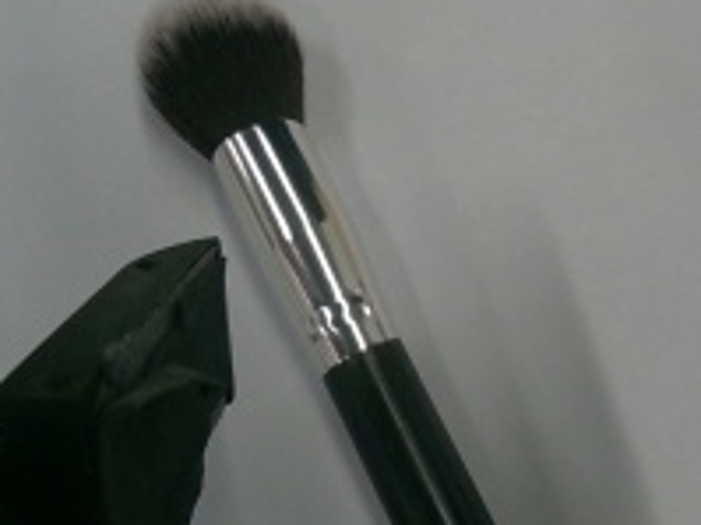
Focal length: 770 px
Operator: The brush seen at 350,340 — depth? (Unit: cm)
Robot: 14.2 centimetres
Operator: Compare the depth of the surface at 568,364 and the surface at 47,86; which is closer to the camera?
Robot: The surface at 568,364
Operator: How far away does the surface at 667,463 sit from the point where this was shot? (Unit: cm)
Robot: 14.4 centimetres
Operator: Is the surface at 505,505 nearer the camera than the surface at 139,146, or is it the reverse?
Robot: The surface at 505,505
